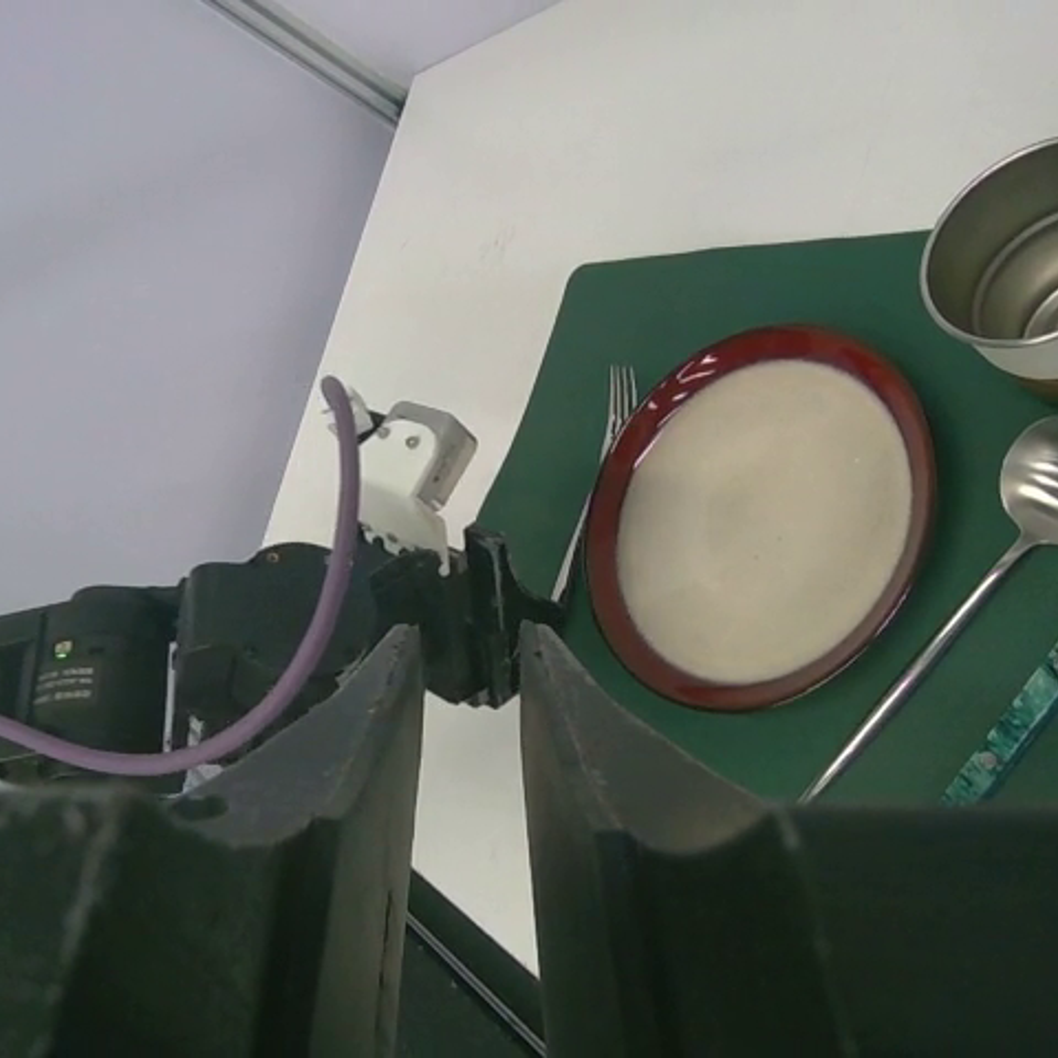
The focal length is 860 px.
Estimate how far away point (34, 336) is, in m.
0.829
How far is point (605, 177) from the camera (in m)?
0.629
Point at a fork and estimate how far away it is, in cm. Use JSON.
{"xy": [620, 375], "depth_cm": 55.5}
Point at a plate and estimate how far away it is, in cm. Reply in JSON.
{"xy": [763, 505], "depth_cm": 43.8}
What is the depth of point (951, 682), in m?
0.355
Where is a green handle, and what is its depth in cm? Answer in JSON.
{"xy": [1037, 704], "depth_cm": 32.6}
